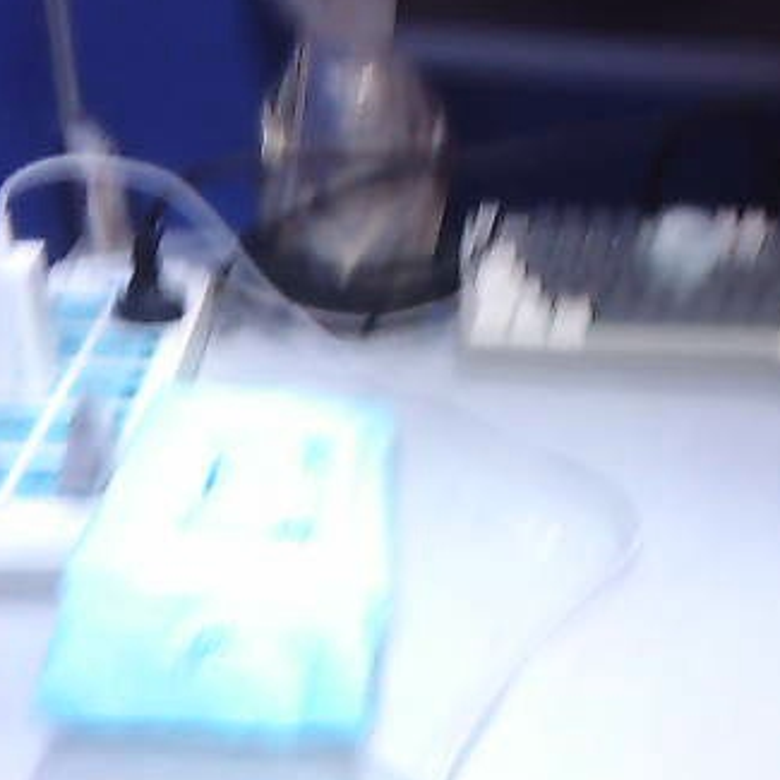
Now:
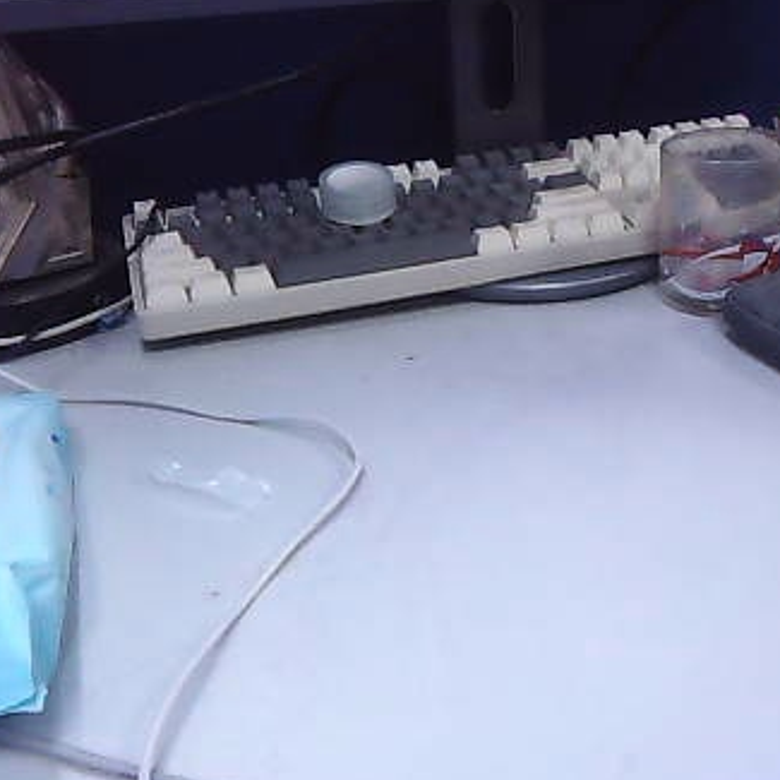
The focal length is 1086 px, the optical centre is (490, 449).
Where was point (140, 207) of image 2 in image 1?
[484, 210]
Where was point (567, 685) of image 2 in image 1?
out of view
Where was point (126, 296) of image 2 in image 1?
[454, 292]
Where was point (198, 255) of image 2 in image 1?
[527, 273]
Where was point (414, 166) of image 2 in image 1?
[742, 215]
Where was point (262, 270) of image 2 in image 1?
[584, 302]
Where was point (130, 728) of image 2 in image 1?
[422, 749]
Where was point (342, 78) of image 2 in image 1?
[695, 118]
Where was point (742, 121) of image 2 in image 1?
out of view
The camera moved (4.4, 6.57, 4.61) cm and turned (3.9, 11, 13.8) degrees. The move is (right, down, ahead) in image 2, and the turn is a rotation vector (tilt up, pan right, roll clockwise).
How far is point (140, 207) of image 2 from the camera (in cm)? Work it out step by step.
Match in image 1: (484, 210)
Lens distortion: small
Without the rotation = (484, 210) rotated by (-3.9, -11, -13.8) degrees = (227, 315)
Shift in y = 315 − 207 = 108 px
Pixels from centre = 315 − 449 = -134 px
Depth = (focal length × move down − pixels from centre × move ahead) / shift = (1086 × 6.57 − (-134) × 4.61) / 108 = (7135.02 − (-617.74)) / 108 = 7752.76 / 108 = 71.8 cm
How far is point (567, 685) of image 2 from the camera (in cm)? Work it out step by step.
Match in image 1: out of view, so can't triangulate
Depth ≈ 36.1 cm
